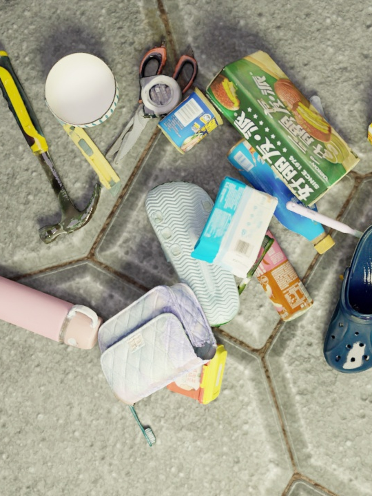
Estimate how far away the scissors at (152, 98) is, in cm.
104.1
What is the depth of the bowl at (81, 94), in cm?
102.3
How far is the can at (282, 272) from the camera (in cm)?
100.3
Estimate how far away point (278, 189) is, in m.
0.966
